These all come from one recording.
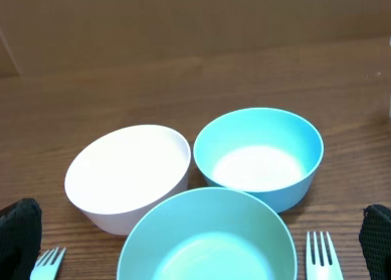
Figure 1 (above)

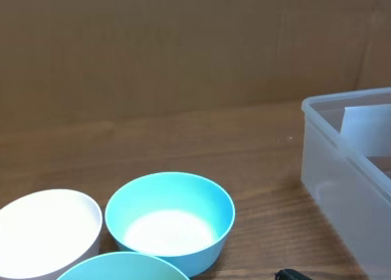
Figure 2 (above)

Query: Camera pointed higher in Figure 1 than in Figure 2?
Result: No
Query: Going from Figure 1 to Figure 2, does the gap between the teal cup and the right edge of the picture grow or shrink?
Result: Grow
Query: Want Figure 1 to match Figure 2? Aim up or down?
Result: Up
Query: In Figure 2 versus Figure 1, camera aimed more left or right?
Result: Right
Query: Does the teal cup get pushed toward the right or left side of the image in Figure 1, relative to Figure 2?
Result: Right
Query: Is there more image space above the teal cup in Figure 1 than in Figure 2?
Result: No
